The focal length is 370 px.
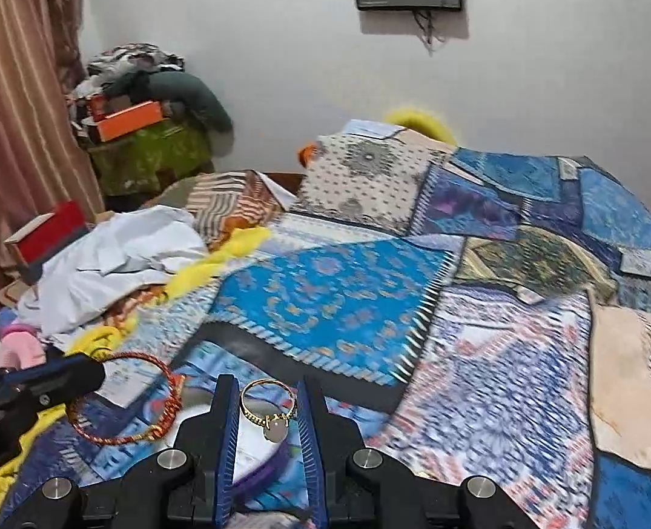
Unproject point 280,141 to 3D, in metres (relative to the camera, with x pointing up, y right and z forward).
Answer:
(0.582, -0.199, 1.694)

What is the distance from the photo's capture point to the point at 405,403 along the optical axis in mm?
275

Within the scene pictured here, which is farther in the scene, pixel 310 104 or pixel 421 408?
pixel 310 104

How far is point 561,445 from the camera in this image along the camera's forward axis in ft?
0.630

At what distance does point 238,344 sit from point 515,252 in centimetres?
37.6

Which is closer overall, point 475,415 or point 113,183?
point 475,415

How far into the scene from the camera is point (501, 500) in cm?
6.2

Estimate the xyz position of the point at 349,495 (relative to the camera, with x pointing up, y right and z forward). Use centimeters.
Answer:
(-4.9, 0.7, 6.9)

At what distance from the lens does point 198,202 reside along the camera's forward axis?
1117 millimetres

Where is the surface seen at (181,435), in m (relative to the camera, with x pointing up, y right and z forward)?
(-0.043, -0.035, 0.082)

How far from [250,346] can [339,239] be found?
0.329 metres

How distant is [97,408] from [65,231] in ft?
3.157

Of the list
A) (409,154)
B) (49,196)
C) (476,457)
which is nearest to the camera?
(476,457)

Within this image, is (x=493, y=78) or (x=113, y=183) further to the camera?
(x=113, y=183)

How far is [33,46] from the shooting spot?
1.170 metres

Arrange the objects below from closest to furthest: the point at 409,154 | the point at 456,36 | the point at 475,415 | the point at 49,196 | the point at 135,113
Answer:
the point at 475,415
the point at 409,154
the point at 456,36
the point at 135,113
the point at 49,196

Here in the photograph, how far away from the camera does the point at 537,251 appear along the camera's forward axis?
463 millimetres

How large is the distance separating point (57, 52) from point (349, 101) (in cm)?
157.1

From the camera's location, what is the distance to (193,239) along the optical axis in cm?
90.7

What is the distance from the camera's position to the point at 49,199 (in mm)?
1420

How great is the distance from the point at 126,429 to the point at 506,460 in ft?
0.961

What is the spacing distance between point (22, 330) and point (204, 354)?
55.4 centimetres

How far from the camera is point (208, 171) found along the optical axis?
6.118 ft
